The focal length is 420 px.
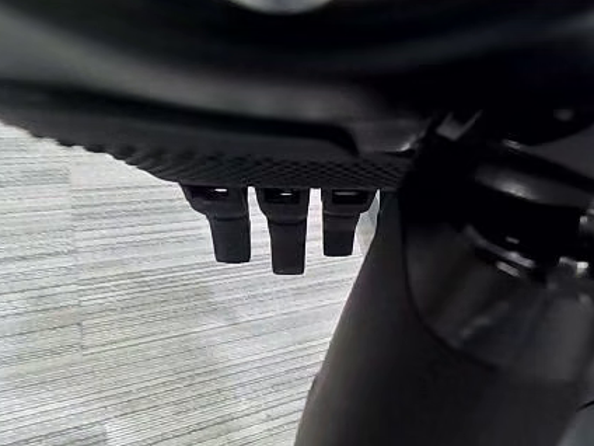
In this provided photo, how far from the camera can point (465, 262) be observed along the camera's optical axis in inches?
2.40

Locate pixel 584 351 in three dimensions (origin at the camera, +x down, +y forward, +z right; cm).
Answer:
(2.0, 6.0, 4.4)

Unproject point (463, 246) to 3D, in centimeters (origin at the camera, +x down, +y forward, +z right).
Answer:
(0.3, 6.1, 2.5)

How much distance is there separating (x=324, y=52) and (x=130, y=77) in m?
0.03

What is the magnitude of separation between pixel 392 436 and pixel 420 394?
0.035 ft

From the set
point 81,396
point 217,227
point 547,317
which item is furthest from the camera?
point 81,396

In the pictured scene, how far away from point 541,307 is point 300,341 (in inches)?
22.27

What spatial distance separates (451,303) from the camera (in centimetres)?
6.3

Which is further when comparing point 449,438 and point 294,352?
point 294,352

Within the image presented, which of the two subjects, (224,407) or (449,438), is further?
(224,407)

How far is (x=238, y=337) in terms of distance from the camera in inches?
23.18

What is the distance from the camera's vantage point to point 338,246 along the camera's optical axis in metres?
0.17

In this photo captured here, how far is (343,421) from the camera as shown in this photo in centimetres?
8.0

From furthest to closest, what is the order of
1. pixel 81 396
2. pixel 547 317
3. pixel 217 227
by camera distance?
pixel 81 396, pixel 217 227, pixel 547 317

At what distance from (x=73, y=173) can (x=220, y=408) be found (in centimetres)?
38.4

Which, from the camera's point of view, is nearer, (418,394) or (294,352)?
(418,394)

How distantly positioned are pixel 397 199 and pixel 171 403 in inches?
21.63

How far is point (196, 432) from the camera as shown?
533mm

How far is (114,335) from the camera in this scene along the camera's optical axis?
56.3 centimetres

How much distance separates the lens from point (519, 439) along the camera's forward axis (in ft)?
0.22

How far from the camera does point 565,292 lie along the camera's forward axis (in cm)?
5.9

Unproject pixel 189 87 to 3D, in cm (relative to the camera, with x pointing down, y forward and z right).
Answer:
(-1.8, 5.9, -1.4)
